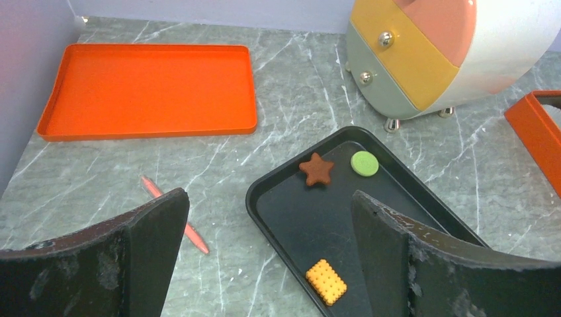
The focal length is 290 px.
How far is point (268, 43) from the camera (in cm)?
58.5
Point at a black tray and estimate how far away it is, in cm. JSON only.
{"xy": [300, 214], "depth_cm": 40.5}
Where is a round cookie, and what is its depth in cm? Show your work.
Pixel: (365, 165)
Endpoints: (354, 153), (374, 173)
Apparent size = √((374 - 354)² + (173 - 153)²) = 28 px
Real size ≈ 4.4 cm
Distance = focal length × real size / apparent size = 290 × 4.4 / 28 = 45.6 cm
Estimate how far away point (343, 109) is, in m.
0.517
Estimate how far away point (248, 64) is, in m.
0.536
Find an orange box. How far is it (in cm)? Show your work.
Pixel: (137, 90)
Endpoints: (52, 93), (252, 85)
Apparent size = √((252 - 52)² + (93 - 85)²) = 200 px
Real size ≈ 32.3 cm
Distance = focal length × real size / apparent size = 290 × 32.3 / 200 = 46.8 cm
